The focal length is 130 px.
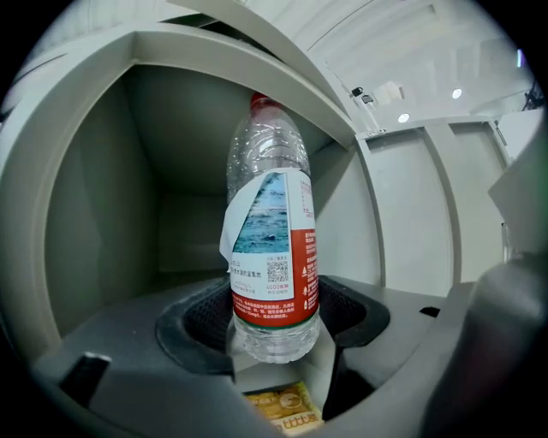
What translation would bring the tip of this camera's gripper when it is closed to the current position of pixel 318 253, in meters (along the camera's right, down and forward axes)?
(0.068, 0.009, 0.104)

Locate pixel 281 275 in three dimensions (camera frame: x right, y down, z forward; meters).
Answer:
(0.003, 0.029, 0.062)

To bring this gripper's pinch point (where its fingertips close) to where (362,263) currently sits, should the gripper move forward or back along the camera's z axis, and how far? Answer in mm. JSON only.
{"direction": "forward", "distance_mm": 40}

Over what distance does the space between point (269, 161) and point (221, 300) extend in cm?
9.0

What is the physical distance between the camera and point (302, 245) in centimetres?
6.8

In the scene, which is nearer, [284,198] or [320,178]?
[284,198]

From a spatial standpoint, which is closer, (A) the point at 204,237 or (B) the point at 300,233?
(B) the point at 300,233

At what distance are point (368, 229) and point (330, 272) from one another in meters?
0.09

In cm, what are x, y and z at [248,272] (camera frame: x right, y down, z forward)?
(-1.4, 2.9, 6.5)

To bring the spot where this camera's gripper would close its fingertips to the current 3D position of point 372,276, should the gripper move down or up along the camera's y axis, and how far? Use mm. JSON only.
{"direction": "down", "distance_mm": 23}

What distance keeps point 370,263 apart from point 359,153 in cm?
14.8

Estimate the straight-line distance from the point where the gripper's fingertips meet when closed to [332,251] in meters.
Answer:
0.12

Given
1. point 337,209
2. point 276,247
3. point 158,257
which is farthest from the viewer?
point 158,257

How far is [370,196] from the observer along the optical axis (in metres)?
0.14

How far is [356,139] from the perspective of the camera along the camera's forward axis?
14.0 centimetres

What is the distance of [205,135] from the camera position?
156mm

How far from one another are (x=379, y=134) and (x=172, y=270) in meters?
0.53

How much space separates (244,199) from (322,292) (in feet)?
0.25

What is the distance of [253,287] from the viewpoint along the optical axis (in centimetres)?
6.3

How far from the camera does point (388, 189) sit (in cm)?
13.0

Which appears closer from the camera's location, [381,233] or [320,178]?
[381,233]

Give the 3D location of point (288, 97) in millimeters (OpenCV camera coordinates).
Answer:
(13, -112, 94)

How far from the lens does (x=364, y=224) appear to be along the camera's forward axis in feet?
0.50

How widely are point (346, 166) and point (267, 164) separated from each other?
0.15 meters

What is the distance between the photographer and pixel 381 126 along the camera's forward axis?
0.548 ft

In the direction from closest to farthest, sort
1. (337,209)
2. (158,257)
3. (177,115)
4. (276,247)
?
(276,247), (177,115), (337,209), (158,257)

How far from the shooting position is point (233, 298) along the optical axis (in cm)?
7.3
